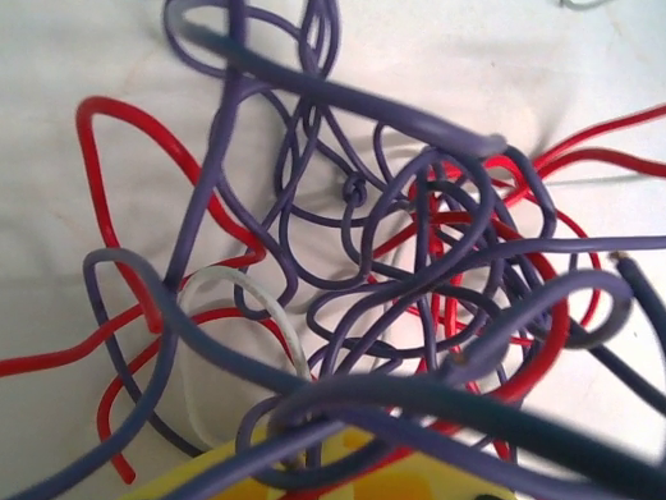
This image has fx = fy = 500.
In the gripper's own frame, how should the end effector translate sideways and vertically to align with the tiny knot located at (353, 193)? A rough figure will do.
1 cm right, then 4 cm up
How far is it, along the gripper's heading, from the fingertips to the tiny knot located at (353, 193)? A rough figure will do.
4 cm
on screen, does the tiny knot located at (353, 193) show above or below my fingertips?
above
